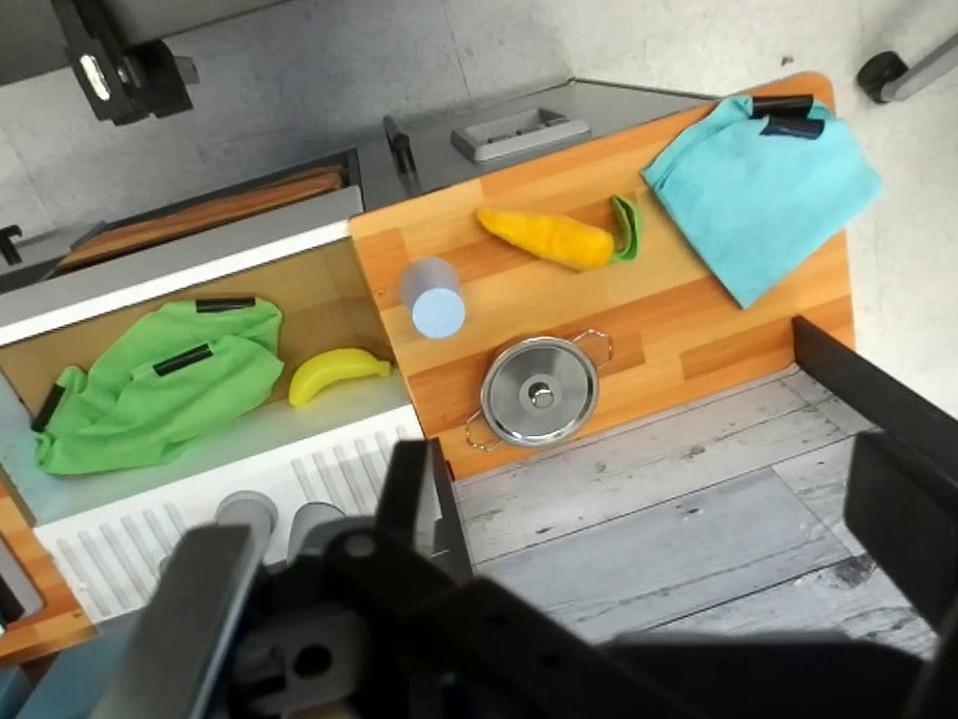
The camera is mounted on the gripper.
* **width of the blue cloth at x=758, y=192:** 0.146 m
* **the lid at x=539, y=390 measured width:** 0.098 m
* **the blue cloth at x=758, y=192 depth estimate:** 0.615 m
